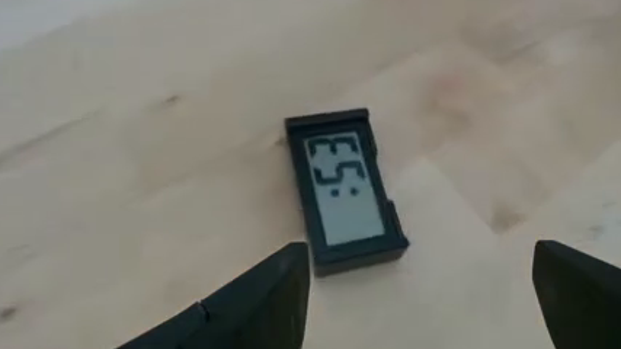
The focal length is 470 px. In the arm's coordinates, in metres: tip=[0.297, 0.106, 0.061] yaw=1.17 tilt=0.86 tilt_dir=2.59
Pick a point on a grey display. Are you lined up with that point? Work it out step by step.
Grey display: at (342, 189)
Spot straight below the gripper: (369, 319)
Gap right in the image ≈ -0.012 m
Gap up in the image ≈ 0.045 m
Image right, in the arm's axes = (cos(yaw), sin(yaw)) = (cos(1.17), sin(1.17)) = (0.390, 0.921)
Image up, in the arm's axes = (-sin(yaw), cos(yaw)) = (-0.921, 0.390)
Move = gap right * image right + gap up * image up = -0.012 * (0.390, 0.921) + 0.045 * (-0.921, 0.390) = (-0.046, 0.006) m
Goal = tip + move = (0.297, 0.106) + (-0.046, 0.006) = (0.251, 0.112) m
Distance to move = sqrt((-0.046)^2 + 0.006^2) = 0.046 m
Lined up (within 0.02 m)? 0.046 >= 0.02, so no
